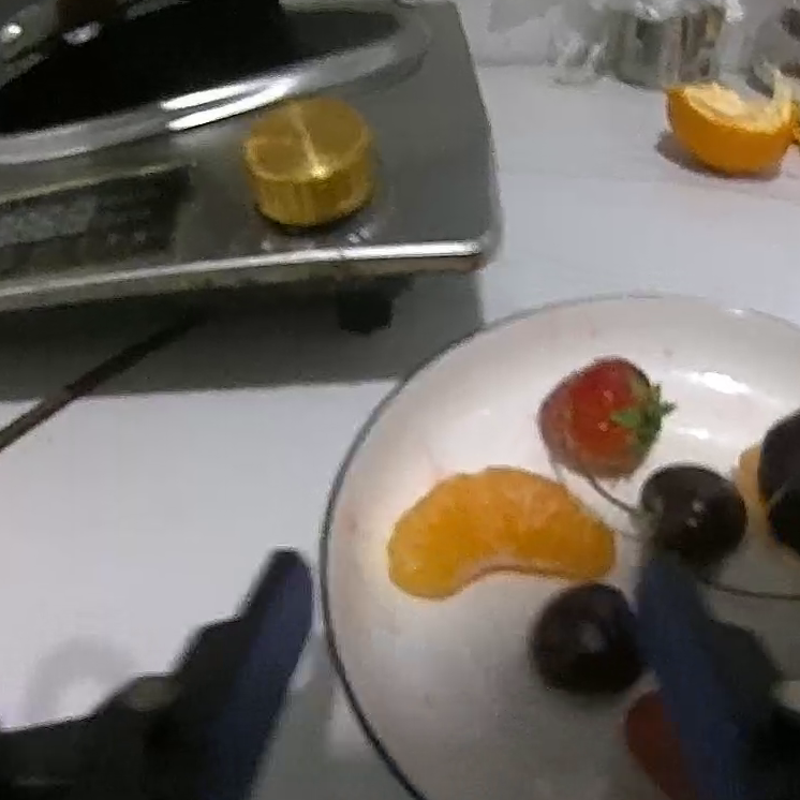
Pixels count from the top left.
Quick check: is the strawberry at [604, 413] less than 0.02 meters wide? -> nope
Does the strawberry at [604, 413] appear to the left or to the right of the stove at [175, 215] in the frame? -> right
Is the strawberry at [604, 413] down or up from the stove at [175, 215] as it appears in the image? -> down
